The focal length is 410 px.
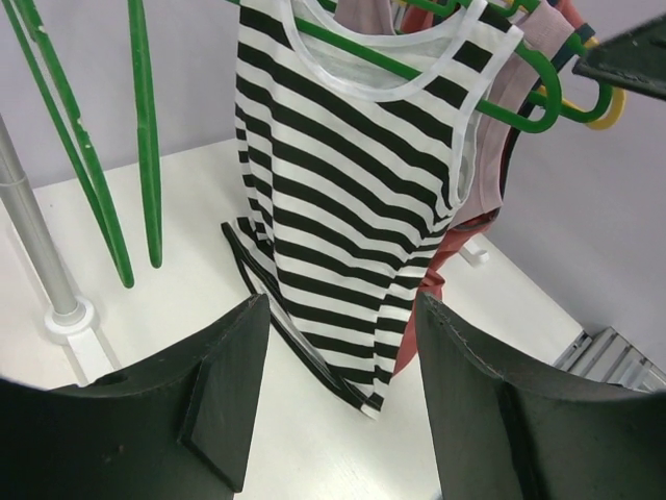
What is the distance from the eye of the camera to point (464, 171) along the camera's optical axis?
17.55 inches

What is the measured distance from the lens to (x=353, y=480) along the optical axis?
493 mm

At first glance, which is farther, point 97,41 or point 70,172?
point 70,172

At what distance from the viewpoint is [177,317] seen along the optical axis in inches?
22.33

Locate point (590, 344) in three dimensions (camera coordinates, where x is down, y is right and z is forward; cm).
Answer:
(17.0, 45.9, 73.3)

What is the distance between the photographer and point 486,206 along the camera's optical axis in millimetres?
514

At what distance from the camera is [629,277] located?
2.301ft

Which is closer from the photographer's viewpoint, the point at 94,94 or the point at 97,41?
the point at 97,41

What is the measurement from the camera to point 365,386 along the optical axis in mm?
541

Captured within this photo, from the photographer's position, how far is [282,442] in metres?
0.500

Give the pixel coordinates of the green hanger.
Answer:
(391, 64)

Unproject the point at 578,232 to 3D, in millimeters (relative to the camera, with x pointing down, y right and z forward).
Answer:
(-33, 438, 736)

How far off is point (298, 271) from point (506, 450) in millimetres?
500

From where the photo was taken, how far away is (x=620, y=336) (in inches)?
29.55

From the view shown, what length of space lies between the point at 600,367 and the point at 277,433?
0.566 metres

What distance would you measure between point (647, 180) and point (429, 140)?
43.9 centimetres

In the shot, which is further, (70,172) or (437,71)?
(70,172)

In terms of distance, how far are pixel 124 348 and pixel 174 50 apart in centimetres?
46.0
